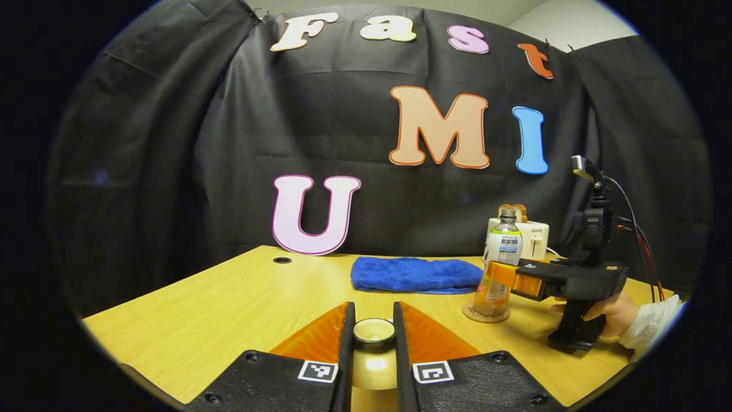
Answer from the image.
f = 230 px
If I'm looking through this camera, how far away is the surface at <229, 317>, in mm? 274 mm
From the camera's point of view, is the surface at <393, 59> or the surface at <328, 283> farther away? the surface at <393, 59>
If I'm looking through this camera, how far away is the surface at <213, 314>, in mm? 267 mm
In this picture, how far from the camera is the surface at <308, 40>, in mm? 755 mm
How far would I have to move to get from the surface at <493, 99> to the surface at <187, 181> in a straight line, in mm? 1236 mm
